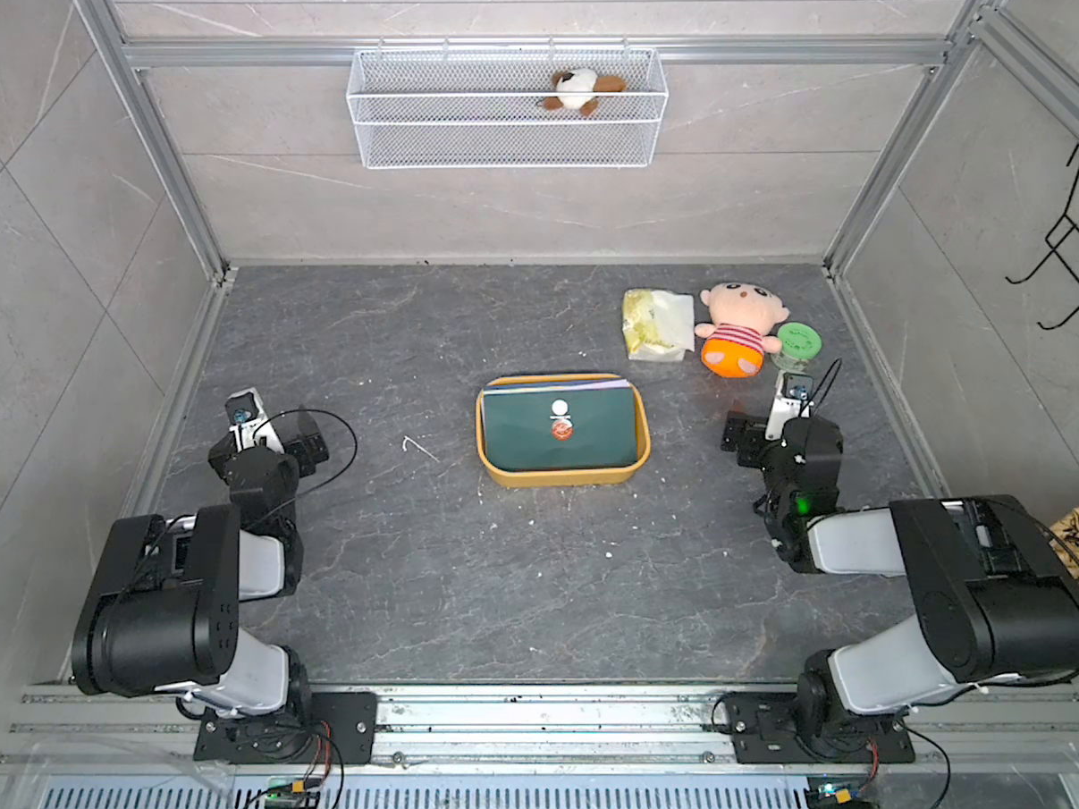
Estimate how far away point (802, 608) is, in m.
0.841
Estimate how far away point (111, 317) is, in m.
0.946
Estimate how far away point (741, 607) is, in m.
0.839
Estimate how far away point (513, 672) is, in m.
0.791
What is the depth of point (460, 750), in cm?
73.9
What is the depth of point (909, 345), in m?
1.093
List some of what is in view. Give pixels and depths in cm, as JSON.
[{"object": "green round lid container", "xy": [801, 343], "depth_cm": 104.9}, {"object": "plush doll orange pink", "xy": [737, 340], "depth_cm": 104.3}]
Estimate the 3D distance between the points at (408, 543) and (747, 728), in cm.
46.0
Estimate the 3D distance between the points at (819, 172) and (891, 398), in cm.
40.2
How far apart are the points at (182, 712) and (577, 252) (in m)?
0.919
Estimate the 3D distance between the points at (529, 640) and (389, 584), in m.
0.196
